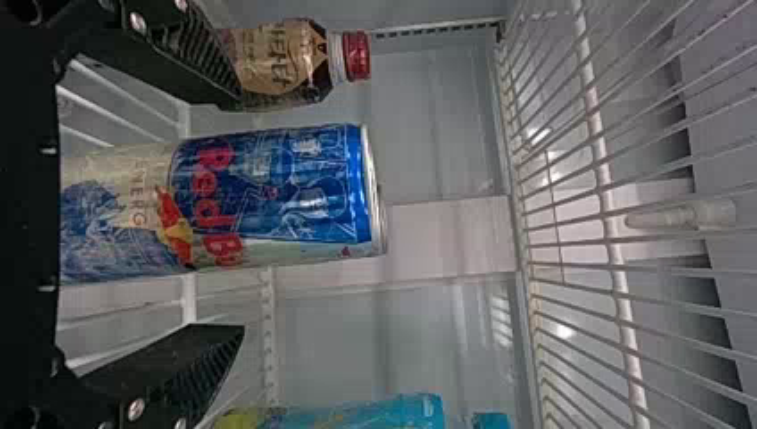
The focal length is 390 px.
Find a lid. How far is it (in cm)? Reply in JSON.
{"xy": [356, 43], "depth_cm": 30.2}
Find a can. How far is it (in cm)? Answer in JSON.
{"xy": [259, 199], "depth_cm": 13.0}
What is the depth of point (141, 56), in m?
0.121
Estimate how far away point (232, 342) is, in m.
0.159
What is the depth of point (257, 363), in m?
0.397
